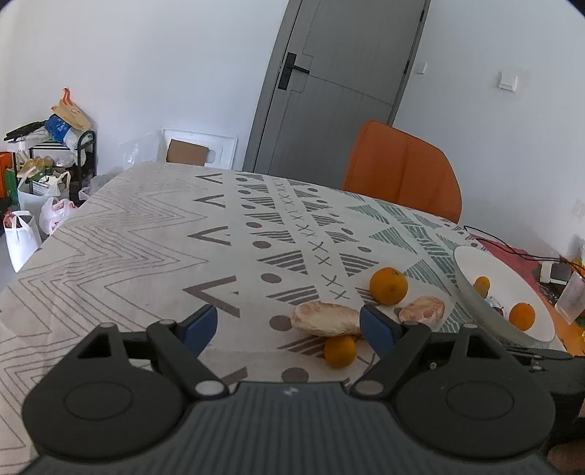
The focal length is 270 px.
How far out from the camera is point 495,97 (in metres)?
0.823

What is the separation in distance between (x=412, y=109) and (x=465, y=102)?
0.441 metres

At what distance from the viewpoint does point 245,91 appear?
4.492ft

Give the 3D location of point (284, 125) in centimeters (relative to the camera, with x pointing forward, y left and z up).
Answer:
(151.9, 3.9, 71.0)

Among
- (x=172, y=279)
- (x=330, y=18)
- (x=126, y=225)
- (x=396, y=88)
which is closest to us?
(x=172, y=279)

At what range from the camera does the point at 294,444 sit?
4.2 cm

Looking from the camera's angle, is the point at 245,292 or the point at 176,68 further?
the point at 176,68

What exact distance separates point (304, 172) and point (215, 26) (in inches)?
42.70

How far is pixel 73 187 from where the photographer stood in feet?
3.817

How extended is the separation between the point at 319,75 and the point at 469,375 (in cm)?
168.3

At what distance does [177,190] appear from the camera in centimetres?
33.6

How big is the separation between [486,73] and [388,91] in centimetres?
73.3

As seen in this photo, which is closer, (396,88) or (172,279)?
(172,279)

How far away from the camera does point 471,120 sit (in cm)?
98.3

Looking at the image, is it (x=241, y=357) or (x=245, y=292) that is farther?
(x=245, y=292)

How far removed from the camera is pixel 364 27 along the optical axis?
1224 millimetres

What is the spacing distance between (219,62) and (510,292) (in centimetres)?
161.6

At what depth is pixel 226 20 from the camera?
1099mm

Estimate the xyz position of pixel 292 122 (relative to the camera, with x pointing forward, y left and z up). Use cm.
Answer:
(151.8, -0.9, 73.0)

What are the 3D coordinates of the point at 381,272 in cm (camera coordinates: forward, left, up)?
(25.4, -8.8, -2.7)

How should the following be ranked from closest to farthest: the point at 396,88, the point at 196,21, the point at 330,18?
the point at 196,21
the point at 330,18
the point at 396,88

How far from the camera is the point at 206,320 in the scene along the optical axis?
0.119m

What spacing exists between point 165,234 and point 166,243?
0.017 meters
